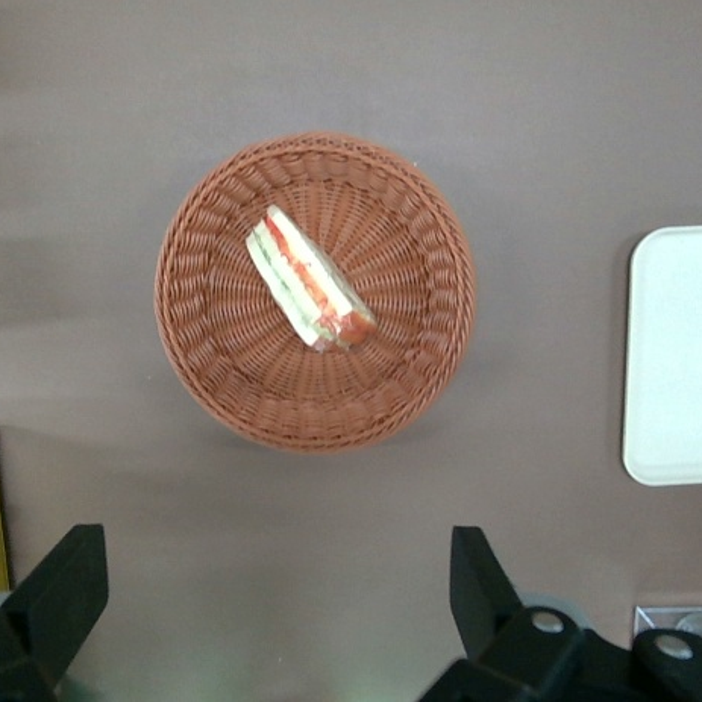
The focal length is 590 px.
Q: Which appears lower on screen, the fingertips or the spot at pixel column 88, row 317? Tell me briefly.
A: In the picture, the fingertips appear lower than the spot at pixel column 88, row 317.
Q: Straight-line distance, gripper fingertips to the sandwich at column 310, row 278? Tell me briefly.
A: The distance from the fingertips to the sandwich at column 310, row 278 is 13.4 inches.
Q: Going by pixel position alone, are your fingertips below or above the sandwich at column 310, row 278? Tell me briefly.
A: In the photo, the fingertips are below the sandwich at column 310, row 278.
